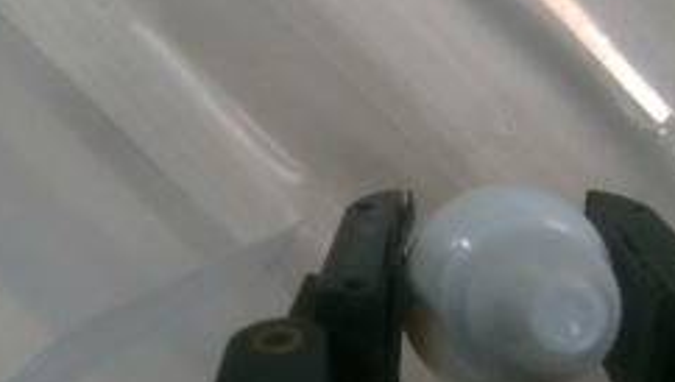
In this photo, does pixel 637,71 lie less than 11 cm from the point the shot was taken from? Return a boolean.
False

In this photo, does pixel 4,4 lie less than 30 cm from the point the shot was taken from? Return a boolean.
True

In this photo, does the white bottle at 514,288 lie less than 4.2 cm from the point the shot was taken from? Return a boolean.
False

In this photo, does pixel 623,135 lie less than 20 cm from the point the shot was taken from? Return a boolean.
True

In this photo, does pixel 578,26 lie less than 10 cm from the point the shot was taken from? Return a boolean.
False

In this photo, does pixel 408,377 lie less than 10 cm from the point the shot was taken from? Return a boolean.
False

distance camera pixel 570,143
I'd estimate 14.5 cm.

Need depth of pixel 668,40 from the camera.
13.7 cm, roughly.

